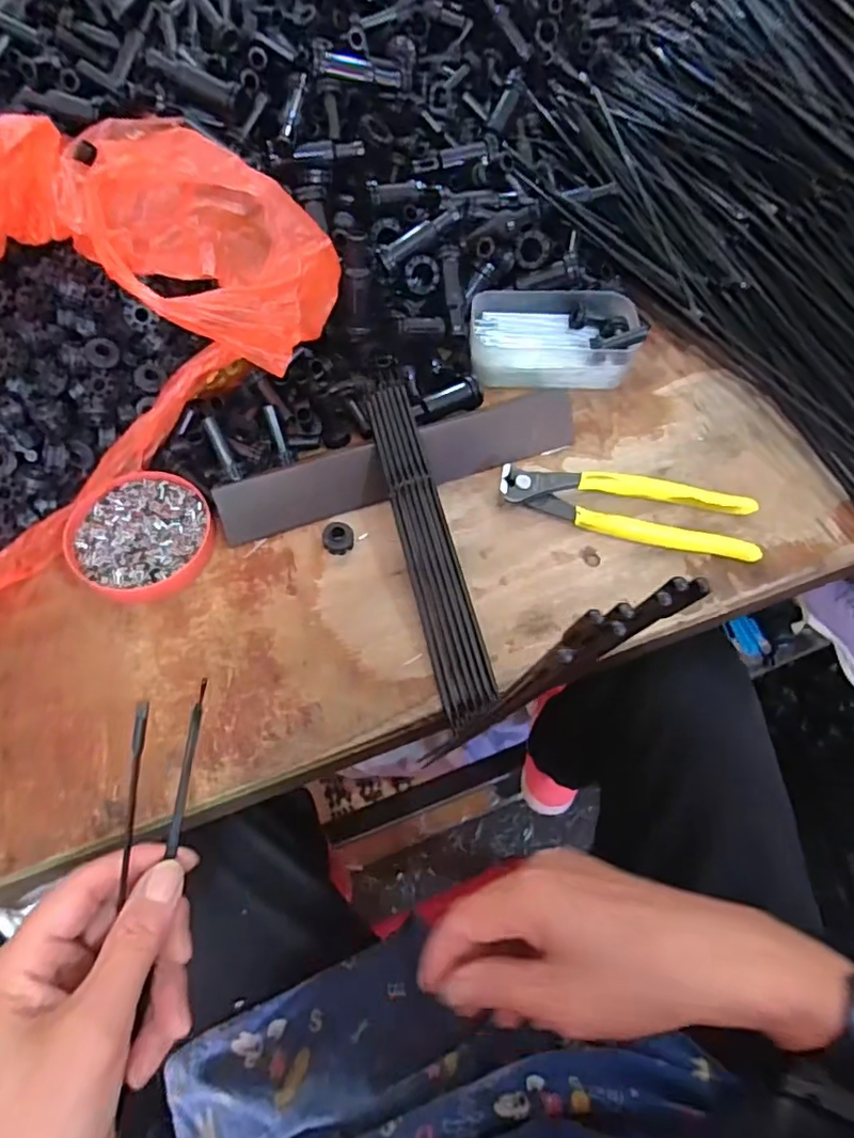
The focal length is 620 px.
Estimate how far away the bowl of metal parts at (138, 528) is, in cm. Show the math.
Edges: (63, 536), (213, 536)
True size across the view ~ 8.9 cm
Size in the image = 213 - 63 = 150 px
Depth = focal length * true size / size in the image = 620 * 8.9 / 150 = 36.8 cm
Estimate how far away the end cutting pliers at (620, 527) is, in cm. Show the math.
Edges: (500, 495), (756, 544)
True size across the view ~ 17.0 cm
Size in the image = sqrt((756 - 500)**2 + (544 - 495)**2) = 261 px
Depth = focal length * true size / size in the image = 620 * 17.0 / 261 = 40.4 cm
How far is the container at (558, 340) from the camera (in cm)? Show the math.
Edges: (469, 340), (645, 340)
True size across the view ~ 13.0 cm
Size in the image = 645 - 469 = 176 px
Depth = focal length * true size / size in the image = 620 * 13.0 / 176 = 45.8 cm
